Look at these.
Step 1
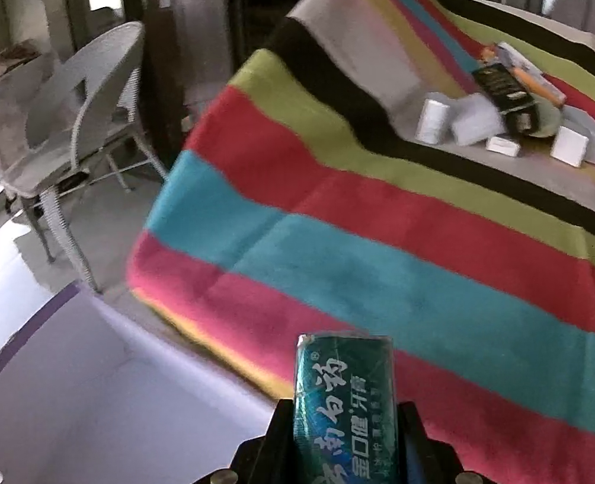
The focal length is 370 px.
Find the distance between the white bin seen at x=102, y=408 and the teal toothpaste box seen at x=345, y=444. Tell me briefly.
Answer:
roughly 0.285 m
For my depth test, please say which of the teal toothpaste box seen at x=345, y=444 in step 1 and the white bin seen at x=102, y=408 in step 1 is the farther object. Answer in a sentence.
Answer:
That would be the white bin.
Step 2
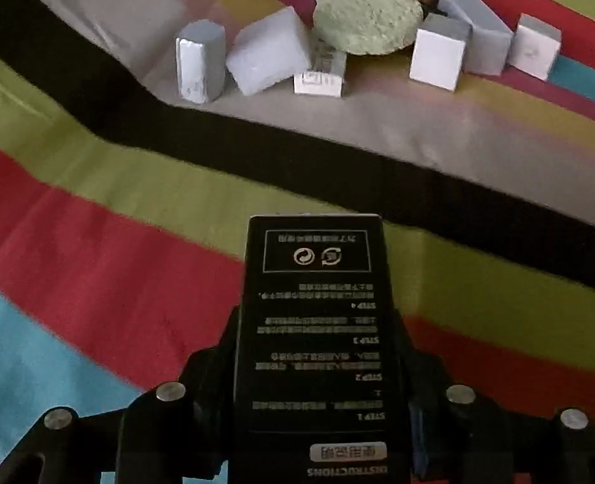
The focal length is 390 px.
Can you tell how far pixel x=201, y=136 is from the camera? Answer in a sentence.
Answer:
Pixel x=201, y=136 sits about 0.204 m away.
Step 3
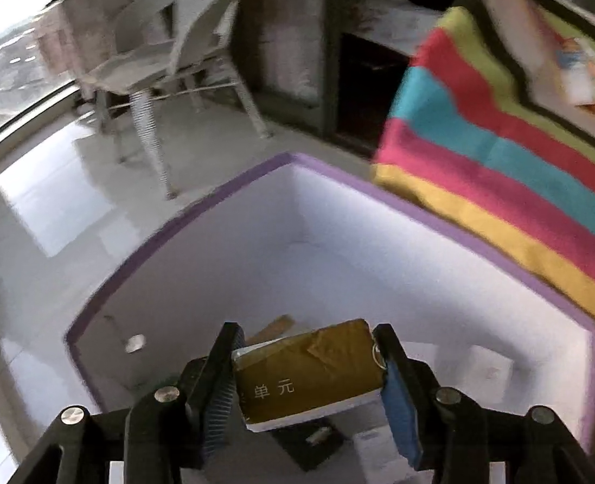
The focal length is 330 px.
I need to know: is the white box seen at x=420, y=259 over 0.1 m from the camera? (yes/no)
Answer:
yes
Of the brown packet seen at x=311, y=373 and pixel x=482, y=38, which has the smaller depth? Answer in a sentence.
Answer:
I'd say the brown packet seen at x=311, y=373.
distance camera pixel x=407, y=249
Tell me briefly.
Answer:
Estimated at 0.248 m.
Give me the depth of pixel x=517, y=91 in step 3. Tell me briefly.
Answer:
Roughly 0.284 m.
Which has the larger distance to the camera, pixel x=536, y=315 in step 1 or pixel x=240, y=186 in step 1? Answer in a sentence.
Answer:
It would be pixel x=240, y=186 in step 1.
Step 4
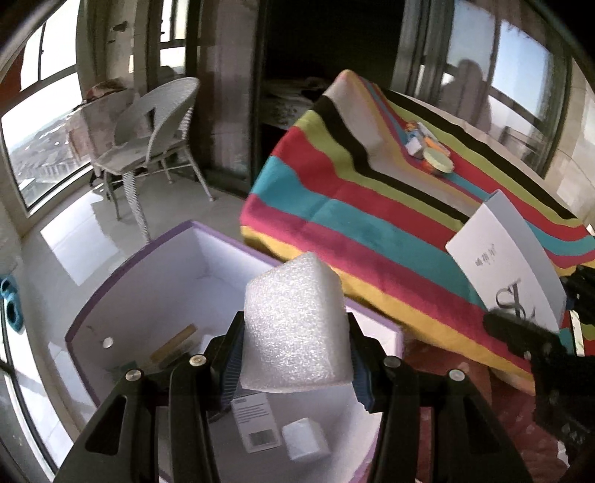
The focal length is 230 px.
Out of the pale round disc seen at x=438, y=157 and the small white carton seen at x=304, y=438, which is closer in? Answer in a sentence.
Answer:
The small white carton is closest.
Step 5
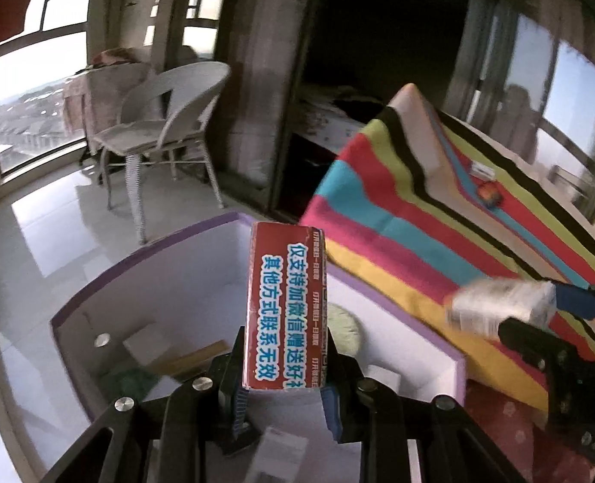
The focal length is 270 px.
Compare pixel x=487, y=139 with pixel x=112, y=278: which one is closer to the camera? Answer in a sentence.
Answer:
Pixel x=112, y=278 is nearer the lens.
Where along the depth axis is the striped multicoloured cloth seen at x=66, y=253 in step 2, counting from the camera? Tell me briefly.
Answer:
0.158 m or so.
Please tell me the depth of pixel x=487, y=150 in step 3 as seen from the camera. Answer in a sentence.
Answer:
It's 0.220 m away.
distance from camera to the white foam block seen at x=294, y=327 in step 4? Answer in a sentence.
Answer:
It's roughly 0.093 m from the lens.
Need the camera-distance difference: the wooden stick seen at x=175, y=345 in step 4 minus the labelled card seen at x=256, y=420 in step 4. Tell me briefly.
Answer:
Roughly 0.048 m farther from the camera.
